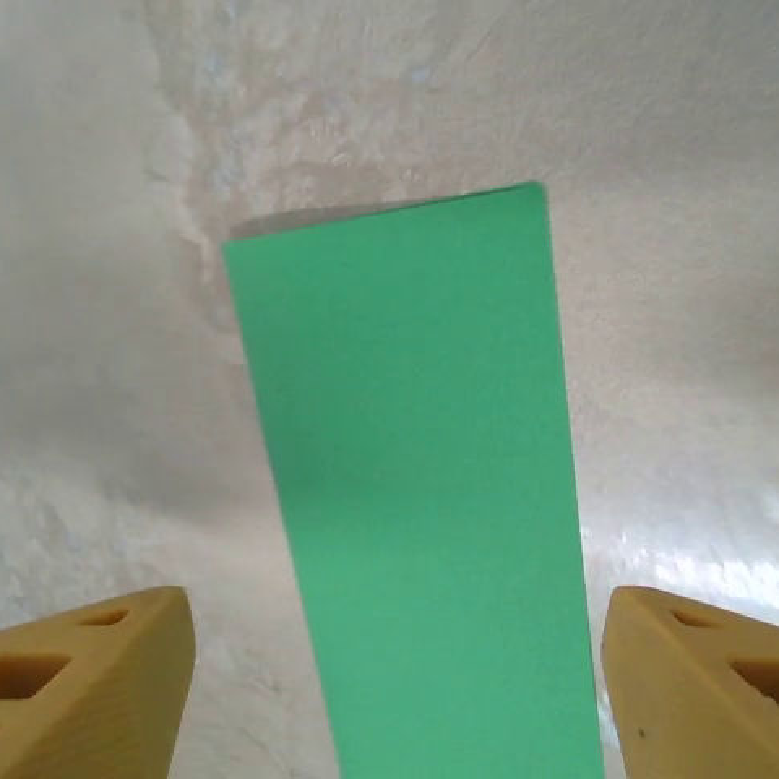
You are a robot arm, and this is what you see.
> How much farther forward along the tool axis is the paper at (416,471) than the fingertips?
7.4 cm
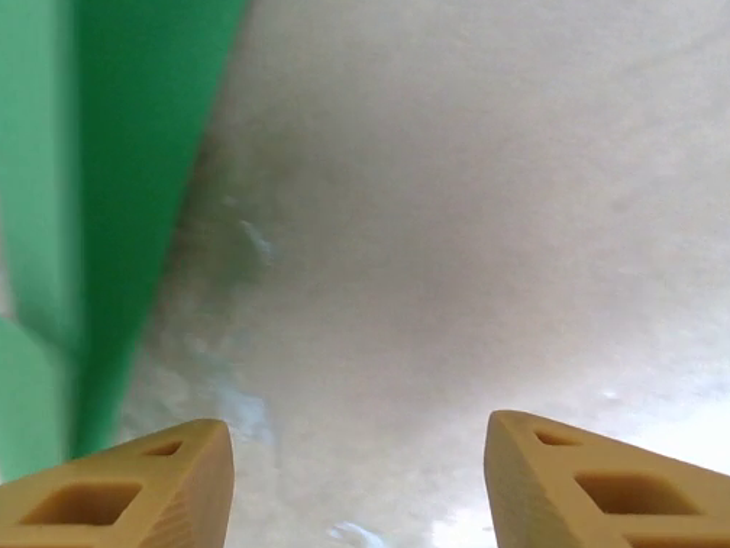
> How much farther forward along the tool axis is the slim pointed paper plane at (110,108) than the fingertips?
6.9 cm
